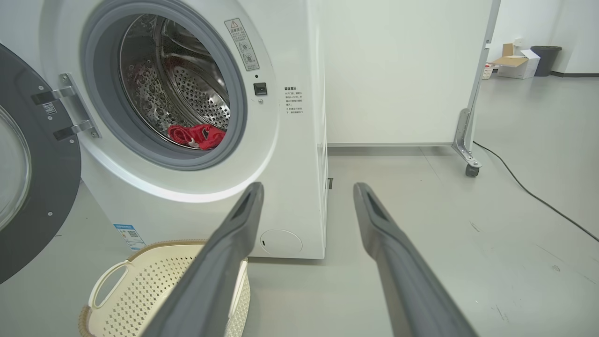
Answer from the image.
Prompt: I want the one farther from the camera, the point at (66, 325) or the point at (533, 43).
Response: The point at (533, 43).

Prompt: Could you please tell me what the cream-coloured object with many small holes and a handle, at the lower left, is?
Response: It is a laundry basket.

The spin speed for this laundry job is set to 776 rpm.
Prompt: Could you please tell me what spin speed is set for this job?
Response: 776 rpm

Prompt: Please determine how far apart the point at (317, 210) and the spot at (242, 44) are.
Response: 331 mm.

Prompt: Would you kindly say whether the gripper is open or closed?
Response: It is open.

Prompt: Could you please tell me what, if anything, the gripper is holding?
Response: The gripper is not holding anything.

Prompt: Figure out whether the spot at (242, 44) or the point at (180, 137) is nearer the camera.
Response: The spot at (242, 44).

